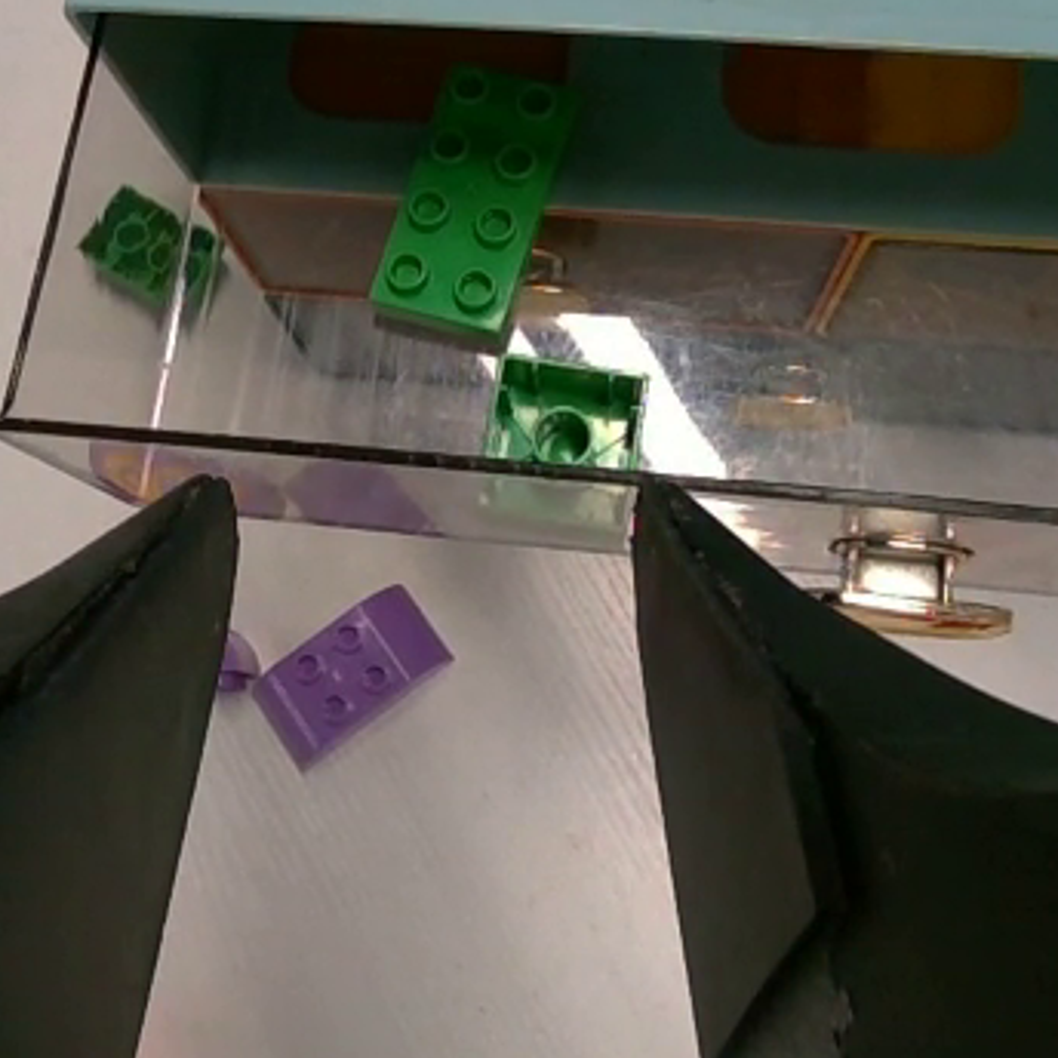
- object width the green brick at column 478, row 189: 3.1 cm
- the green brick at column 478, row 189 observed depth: 28.0 cm
